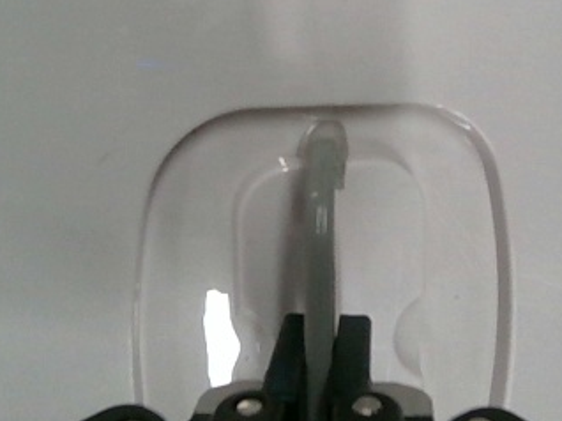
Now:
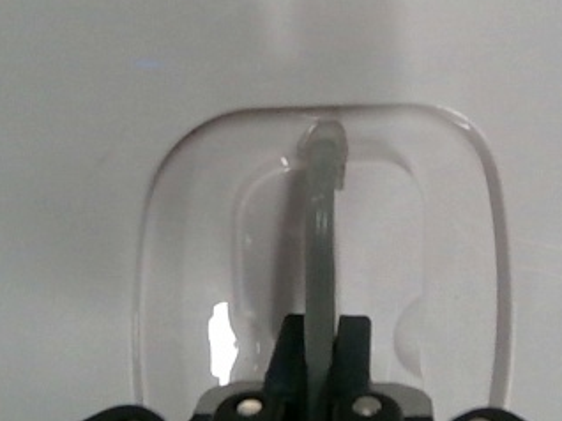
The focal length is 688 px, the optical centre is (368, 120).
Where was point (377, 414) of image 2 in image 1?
on the gripper
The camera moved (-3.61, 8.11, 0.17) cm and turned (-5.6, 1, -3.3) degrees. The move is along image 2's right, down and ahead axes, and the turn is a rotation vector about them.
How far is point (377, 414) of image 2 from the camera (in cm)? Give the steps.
Match in image 1: it moves with the camera, so can't triangulate
Depth by eye ≈ 11.6 cm
